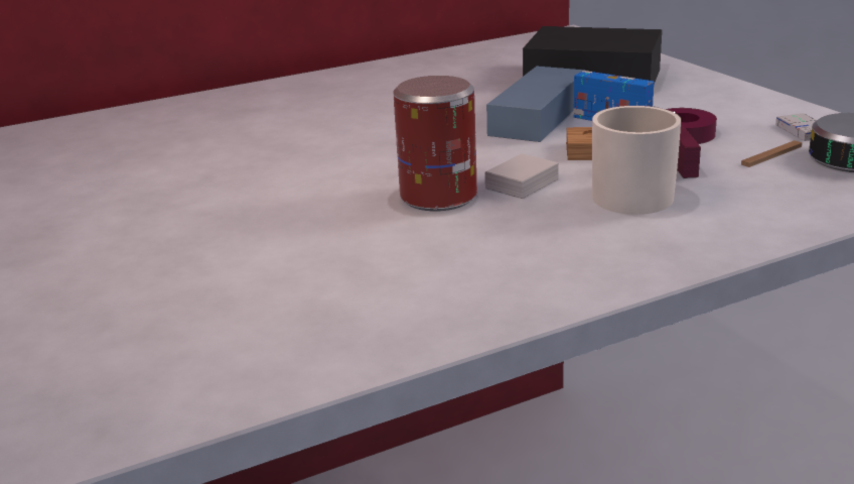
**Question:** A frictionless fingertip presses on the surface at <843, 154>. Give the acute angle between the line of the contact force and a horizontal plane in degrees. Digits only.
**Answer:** 0

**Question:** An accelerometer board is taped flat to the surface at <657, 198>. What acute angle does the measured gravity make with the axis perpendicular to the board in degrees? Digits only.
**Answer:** 88

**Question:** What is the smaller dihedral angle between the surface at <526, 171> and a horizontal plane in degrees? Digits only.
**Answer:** 1

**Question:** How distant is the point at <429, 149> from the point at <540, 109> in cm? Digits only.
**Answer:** 21

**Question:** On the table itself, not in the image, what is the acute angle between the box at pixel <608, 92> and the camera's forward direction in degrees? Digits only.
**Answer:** 51

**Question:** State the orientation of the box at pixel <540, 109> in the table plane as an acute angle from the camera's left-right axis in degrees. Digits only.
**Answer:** 64

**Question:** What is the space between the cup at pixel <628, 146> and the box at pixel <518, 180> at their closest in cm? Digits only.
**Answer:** 4

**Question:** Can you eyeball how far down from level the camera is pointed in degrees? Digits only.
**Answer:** 26

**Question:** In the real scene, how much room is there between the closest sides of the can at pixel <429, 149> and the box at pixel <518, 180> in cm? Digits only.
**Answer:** 1

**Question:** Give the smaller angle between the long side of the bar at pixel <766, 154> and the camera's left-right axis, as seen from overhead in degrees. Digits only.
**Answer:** 36

